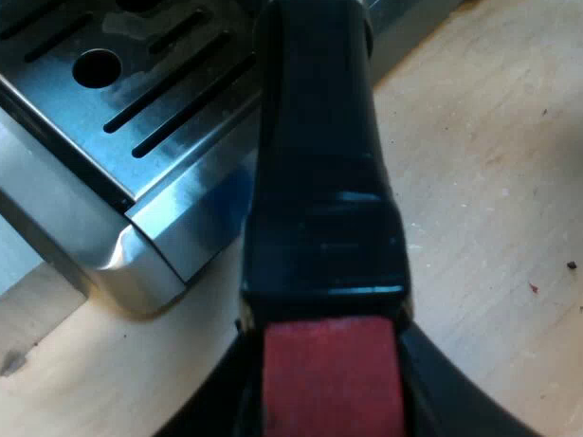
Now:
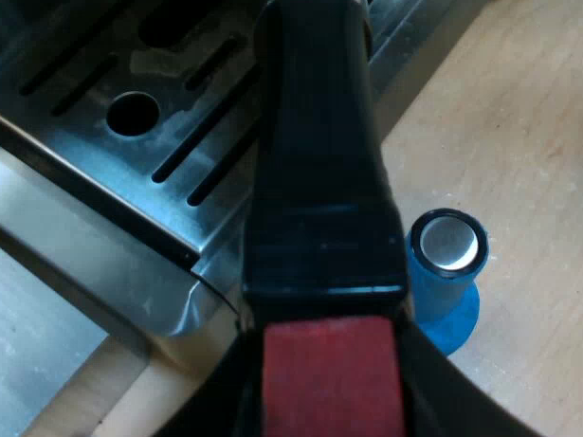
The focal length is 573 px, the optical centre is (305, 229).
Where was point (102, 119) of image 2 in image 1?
[68, 70]
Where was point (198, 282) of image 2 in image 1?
[130, 225]
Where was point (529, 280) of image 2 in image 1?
[448, 271]
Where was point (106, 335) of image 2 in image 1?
[41, 260]
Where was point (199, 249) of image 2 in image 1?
[136, 196]
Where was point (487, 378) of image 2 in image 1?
hidden
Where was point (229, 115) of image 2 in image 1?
[185, 81]
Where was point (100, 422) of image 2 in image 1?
[36, 344]
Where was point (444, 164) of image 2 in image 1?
[390, 156]
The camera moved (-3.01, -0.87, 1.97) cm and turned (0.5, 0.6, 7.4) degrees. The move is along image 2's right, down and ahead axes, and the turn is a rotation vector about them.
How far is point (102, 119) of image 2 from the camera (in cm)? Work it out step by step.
Match in image 1: (68, 70)
Lens distortion: small
Without the rotation = (68, 70) rotated by (-0.5, -0.6, -7.4) degrees = (43, 107)
Parallax in x = 43 - 102 = -59 px
Pixels from centre = 43 - 305 = -262 px
Depth = (focal length · move right - pixels from centre · move ahead) / parallax = (573 · (-3.01) - (-262) · 1.97) / (-59) = (-1724.73 - (-516.14)) / (-59) = -1208.59 / (-59) = 20.5 cm
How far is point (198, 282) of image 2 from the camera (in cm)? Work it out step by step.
Match in image 1: (130, 225)
Lens distortion: small
Without the rotation = (130, 225) rotated by (-0.5, -0.6, -7.4) degrees = (125, 253)
Parallax in x = 125 - 198 = -73 px
Pixels from centre = 125 - 305 = -180 px
Depth = (focal length · move right - pixels from centre · move ahead) / parallax = (573 · (-3.01) - (-180) · 1.97) / (-73) = (-1724.73 - (-354.6)) / (-73) = -1370.13 / (-73) = 18.8 cm
